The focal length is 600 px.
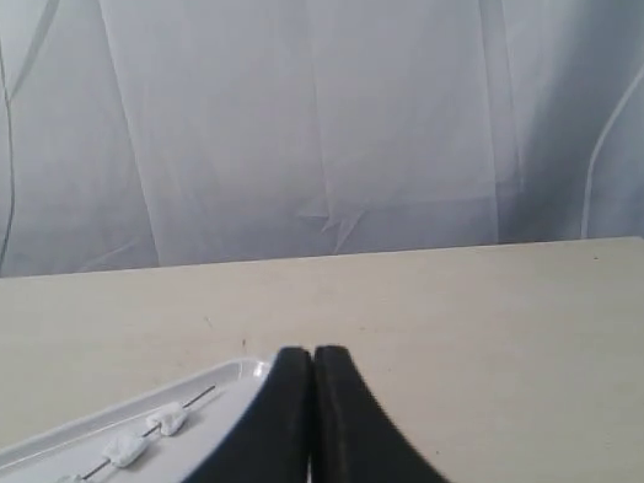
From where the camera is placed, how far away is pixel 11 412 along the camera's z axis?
1.605 ft

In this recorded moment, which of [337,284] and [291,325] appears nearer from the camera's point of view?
[291,325]

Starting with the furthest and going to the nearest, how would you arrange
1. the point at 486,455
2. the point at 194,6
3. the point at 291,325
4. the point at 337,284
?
the point at 194,6 → the point at 337,284 → the point at 291,325 → the point at 486,455

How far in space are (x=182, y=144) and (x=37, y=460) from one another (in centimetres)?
46.7

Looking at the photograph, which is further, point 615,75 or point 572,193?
point 572,193

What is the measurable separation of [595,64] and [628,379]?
42.7 cm

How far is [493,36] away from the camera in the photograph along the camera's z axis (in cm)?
72.8

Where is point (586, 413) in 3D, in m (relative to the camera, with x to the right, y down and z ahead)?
(0.190, 0.123, 0.442)

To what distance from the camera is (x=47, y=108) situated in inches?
31.05

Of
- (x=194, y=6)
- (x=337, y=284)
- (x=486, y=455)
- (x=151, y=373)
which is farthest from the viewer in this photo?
(x=194, y=6)

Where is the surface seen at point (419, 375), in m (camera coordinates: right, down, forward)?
(0.079, 0.109, 0.496)

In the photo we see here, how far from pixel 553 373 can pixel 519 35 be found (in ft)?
1.41

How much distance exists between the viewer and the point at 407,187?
81.2cm

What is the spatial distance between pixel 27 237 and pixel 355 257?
0.49 m

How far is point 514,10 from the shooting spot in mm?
715

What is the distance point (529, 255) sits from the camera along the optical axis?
689 mm

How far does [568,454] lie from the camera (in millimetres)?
407

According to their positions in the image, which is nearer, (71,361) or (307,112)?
(71,361)

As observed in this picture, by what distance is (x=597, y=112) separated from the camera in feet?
2.50

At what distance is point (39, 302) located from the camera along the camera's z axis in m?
0.67

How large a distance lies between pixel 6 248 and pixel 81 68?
0.30 m

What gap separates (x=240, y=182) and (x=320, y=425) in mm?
744

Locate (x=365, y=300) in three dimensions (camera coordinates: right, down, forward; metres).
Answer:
(0.044, 0.060, 0.619)
